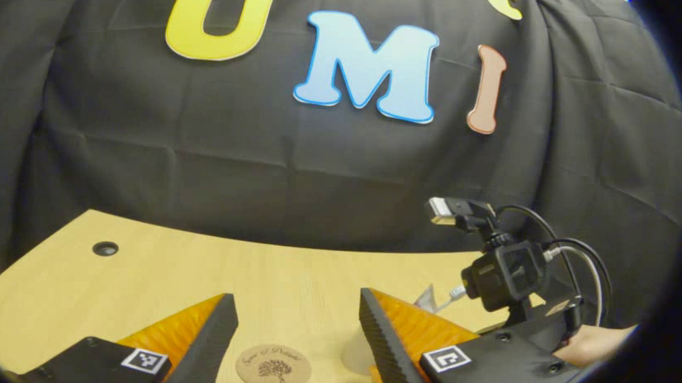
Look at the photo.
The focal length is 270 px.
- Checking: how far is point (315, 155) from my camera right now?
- 734 mm, roughly.
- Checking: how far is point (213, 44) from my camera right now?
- 574 mm, roughly.
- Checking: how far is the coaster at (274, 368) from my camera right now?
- 276 mm, roughly.
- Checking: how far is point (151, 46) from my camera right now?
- 520 mm, roughly.
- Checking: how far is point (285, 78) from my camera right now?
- 650 mm, roughly.
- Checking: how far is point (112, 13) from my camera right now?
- 422 mm, roughly.
